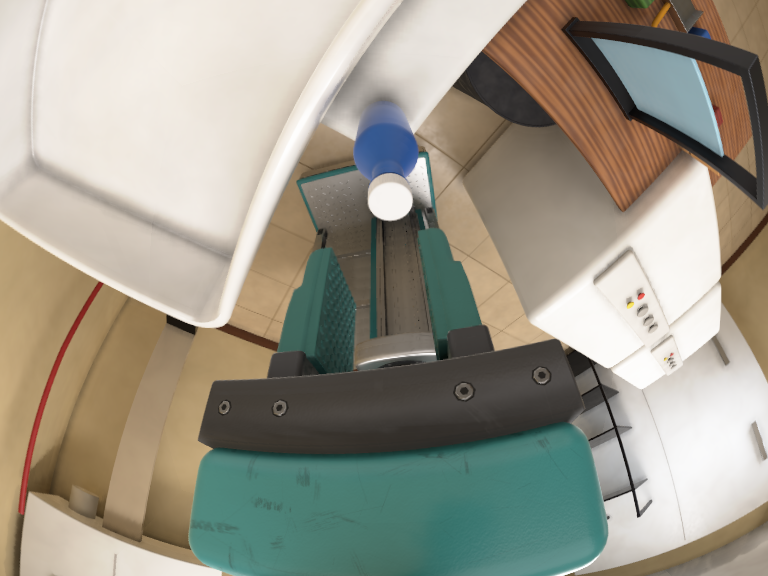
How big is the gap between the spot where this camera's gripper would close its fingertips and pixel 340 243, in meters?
1.291

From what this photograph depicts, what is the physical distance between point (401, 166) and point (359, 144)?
0.056m

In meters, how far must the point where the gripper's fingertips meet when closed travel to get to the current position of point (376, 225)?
1.072

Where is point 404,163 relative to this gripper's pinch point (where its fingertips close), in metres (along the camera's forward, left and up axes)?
(0.111, -0.018, 0.100)

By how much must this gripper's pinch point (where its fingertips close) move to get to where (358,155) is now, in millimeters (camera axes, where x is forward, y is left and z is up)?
(131, 24, 118)

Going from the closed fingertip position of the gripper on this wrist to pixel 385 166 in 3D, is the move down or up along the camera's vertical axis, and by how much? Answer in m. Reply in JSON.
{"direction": "up", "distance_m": 0.088}

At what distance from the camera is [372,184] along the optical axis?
0.675 ft

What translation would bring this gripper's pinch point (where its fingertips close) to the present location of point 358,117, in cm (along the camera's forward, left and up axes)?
(24.5, 3.6, 23.5)

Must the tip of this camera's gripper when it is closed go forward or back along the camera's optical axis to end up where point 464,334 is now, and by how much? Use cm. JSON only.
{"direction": "back", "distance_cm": 5.5}

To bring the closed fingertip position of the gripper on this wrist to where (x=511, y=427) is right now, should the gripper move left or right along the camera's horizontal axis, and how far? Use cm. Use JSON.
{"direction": "right", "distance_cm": 2.6}

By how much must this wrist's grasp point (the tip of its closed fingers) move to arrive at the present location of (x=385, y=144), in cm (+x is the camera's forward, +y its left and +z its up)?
(10.9, -0.2, 11.8)

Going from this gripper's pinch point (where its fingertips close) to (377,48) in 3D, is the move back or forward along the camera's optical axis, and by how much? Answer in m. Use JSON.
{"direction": "forward", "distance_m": 0.173}

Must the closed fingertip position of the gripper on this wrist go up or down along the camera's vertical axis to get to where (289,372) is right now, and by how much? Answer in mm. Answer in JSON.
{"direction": "down", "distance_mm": 31}

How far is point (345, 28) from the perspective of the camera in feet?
0.551

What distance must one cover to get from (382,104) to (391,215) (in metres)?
0.218

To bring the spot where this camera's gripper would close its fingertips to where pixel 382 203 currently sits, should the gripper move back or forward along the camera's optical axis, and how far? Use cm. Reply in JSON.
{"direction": "forward", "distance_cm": 7.4}

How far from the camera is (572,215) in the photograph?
0.687m

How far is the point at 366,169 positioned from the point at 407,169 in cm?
3.7

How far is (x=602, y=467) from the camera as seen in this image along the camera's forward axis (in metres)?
1.968

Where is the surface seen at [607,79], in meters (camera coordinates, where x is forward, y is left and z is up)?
(0.329, -0.393, 0.367)
